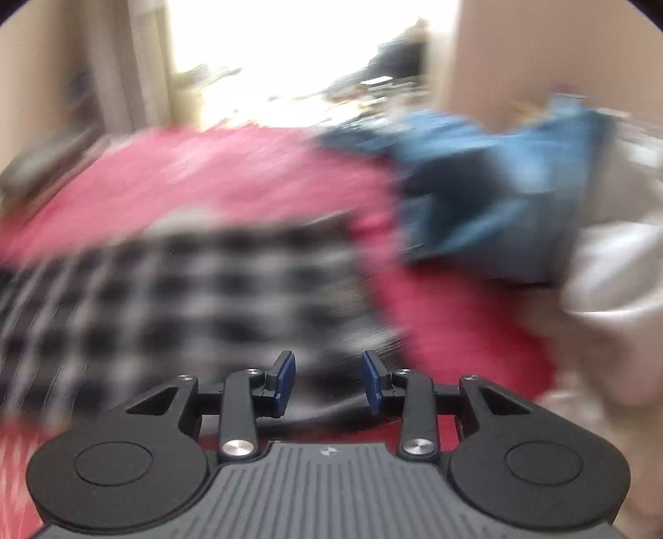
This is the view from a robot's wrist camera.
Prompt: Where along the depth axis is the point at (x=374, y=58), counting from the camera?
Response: Around 51.4 in.

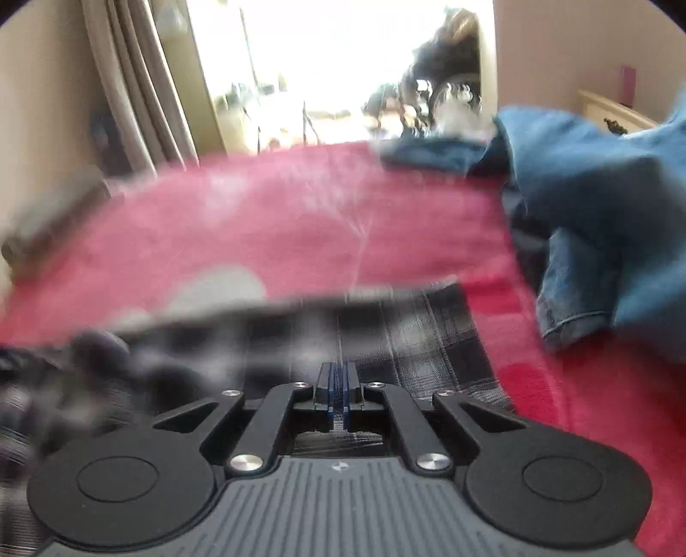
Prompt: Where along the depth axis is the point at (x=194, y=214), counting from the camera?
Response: Around 12.7 in.

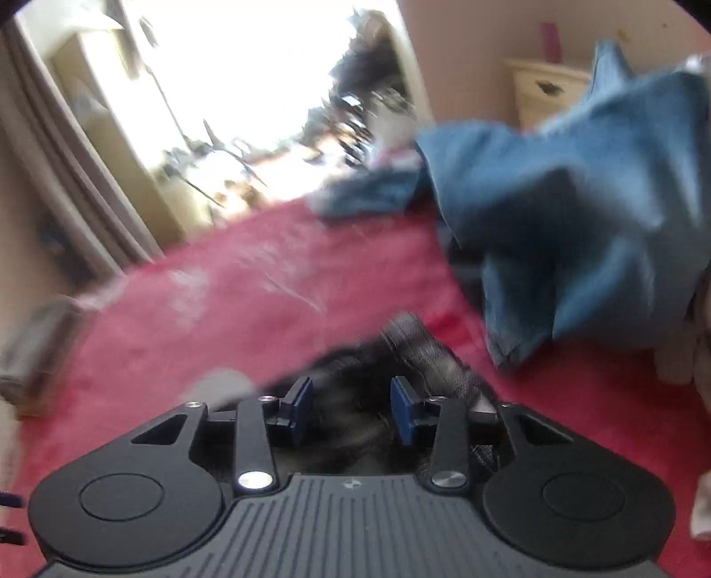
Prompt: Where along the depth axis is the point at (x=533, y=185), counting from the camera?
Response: Around 7.8 in.

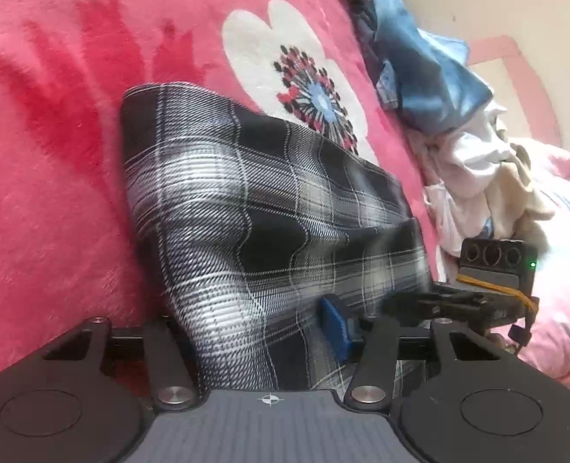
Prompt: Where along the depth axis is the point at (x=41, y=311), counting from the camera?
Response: Around 3.0 in.

